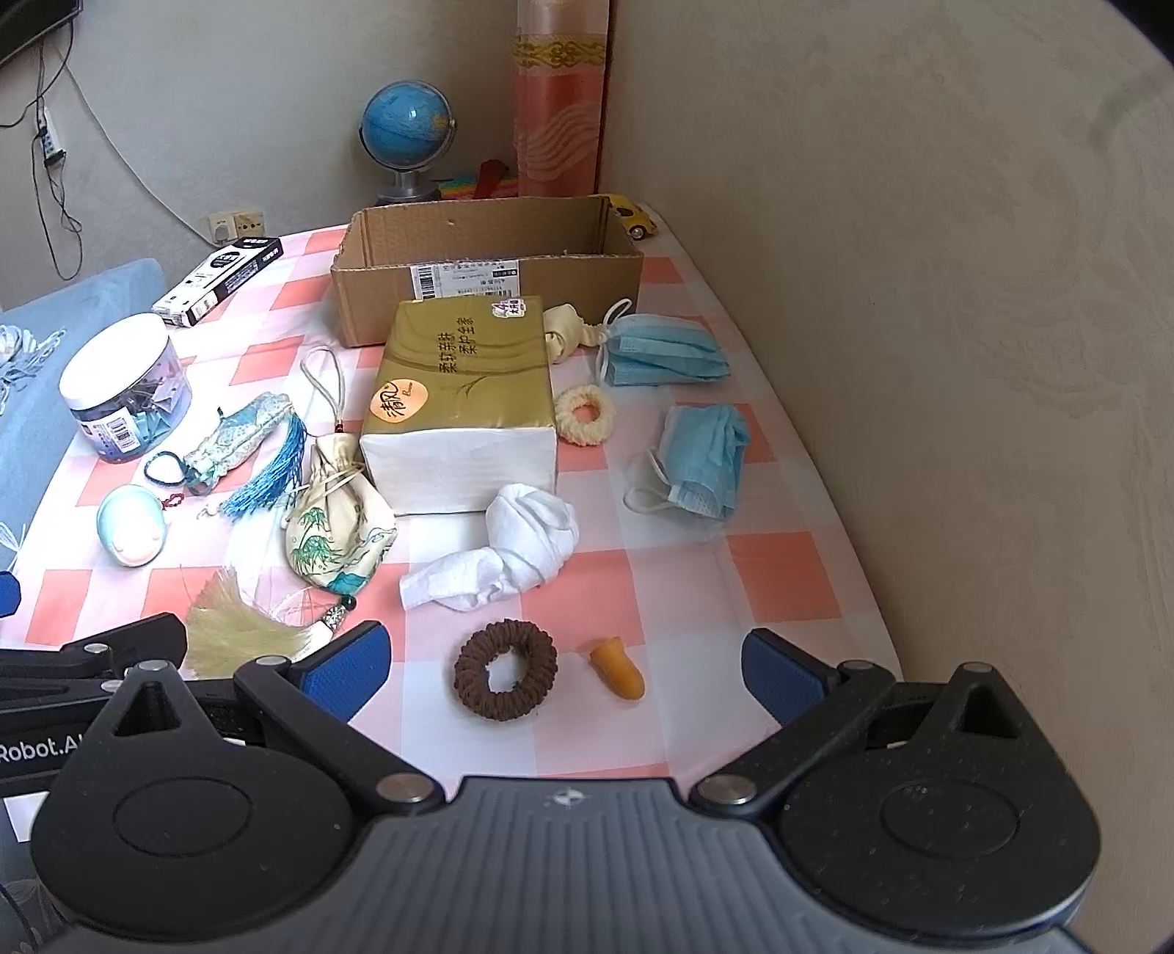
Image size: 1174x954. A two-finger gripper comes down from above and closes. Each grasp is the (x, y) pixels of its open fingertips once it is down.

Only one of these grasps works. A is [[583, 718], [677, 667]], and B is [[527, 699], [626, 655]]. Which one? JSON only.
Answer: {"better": "A", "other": "blocked"}

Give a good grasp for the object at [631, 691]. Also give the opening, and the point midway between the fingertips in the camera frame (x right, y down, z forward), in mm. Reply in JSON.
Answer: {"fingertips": [[584, 692], [650, 657]], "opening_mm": 36, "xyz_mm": [22, 78, 241]}

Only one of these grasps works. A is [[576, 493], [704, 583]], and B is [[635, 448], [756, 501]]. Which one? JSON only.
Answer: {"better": "B", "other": "misses"}

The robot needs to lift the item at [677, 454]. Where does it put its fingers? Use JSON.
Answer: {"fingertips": [[639, 451], [755, 488]]}

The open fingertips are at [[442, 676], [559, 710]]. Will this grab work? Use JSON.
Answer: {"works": true}

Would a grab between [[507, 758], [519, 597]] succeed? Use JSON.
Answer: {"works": false, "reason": "blocked"}

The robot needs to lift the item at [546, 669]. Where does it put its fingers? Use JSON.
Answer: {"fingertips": [[430, 682], [580, 663]]}

